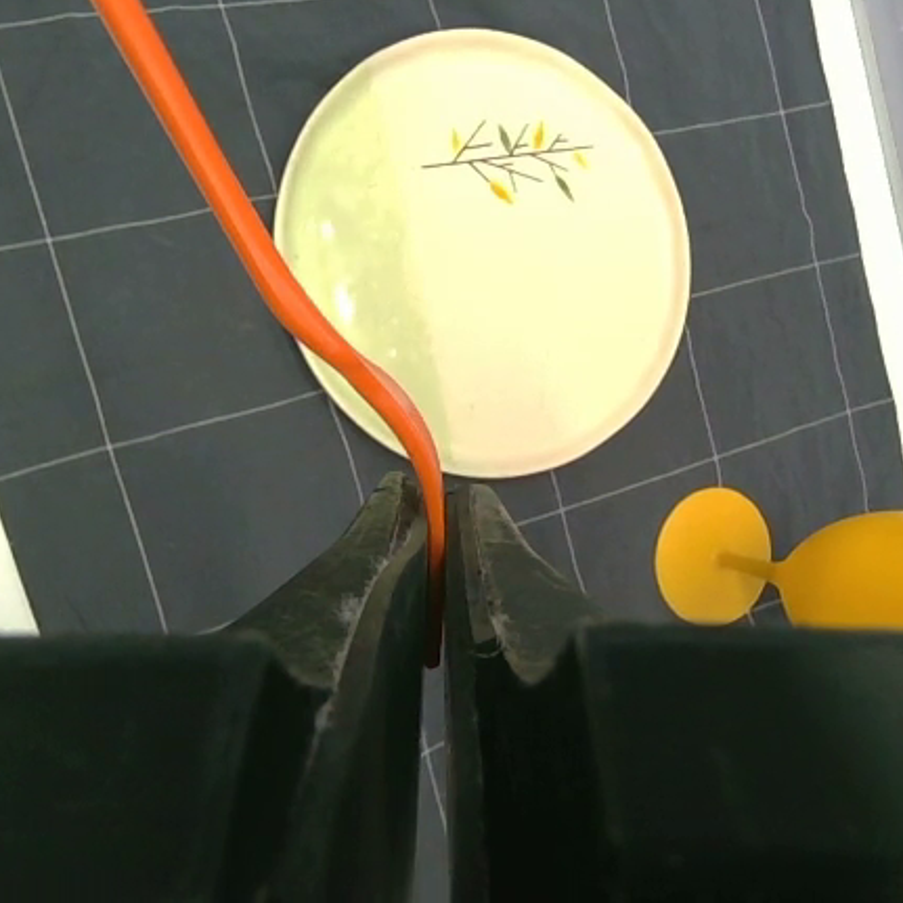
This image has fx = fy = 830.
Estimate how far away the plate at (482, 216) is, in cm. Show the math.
Real size ~ 21.2 cm
Edge pixels: (361, 63), (636, 414)
Apparent size = sqrt((636 - 361)**2 + (414 - 63)**2) = 446 px
Distance = focal length * real size / apparent size = 830 * 21.2 / 446 = 39.5 cm
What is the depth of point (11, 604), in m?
0.33
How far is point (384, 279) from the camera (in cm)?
37.4
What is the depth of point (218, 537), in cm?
35.2
